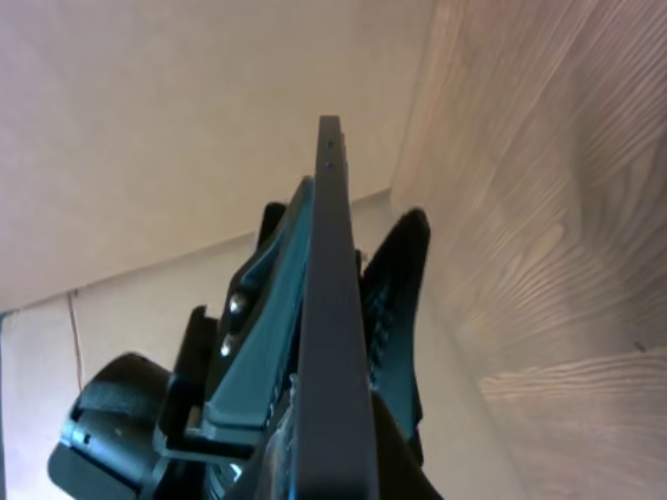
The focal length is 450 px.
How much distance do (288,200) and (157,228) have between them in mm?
208

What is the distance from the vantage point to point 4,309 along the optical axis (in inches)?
30.30

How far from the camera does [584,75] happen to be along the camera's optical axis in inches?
12.06

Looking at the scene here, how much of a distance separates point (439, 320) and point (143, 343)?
0.533m

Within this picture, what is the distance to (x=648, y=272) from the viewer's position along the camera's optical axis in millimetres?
317

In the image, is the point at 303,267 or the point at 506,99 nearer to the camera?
the point at 303,267

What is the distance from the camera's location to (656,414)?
0.364 metres

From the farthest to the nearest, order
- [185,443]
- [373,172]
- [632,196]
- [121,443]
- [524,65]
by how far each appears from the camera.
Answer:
1. [373,172]
2. [524,65]
3. [632,196]
4. [121,443]
5. [185,443]

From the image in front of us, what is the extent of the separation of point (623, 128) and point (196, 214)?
1.877 feet

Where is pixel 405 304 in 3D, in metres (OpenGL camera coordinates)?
(0.023, -0.017, -0.142)

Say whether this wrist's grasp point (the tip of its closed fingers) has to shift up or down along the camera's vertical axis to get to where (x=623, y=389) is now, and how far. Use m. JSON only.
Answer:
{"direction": "down", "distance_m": 0.091}

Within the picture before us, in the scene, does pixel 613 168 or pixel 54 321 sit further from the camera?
pixel 54 321

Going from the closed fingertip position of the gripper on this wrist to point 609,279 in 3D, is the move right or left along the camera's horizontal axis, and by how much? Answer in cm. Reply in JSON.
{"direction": "right", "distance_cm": 22.2}

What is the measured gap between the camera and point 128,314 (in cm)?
81.1

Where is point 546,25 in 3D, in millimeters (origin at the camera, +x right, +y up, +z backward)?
(156, 164, -322)

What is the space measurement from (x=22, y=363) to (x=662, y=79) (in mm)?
937

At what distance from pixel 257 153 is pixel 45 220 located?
28.1cm

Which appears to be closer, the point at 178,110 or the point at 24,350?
the point at 178,110

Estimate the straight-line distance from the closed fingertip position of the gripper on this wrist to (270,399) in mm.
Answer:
56

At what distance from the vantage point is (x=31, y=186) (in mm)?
513

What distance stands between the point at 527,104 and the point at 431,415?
21.78 inches

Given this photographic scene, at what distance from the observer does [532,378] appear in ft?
1.860

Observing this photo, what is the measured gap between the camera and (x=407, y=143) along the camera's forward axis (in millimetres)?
684

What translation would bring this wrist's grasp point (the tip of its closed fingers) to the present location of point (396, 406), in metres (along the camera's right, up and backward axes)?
(0.018, -0.017, -0.052)

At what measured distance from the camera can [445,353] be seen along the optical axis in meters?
0.806

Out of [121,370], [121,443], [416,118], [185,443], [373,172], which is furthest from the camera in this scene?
[373,172]

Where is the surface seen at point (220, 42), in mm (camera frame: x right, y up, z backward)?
(-104, 192, -417)
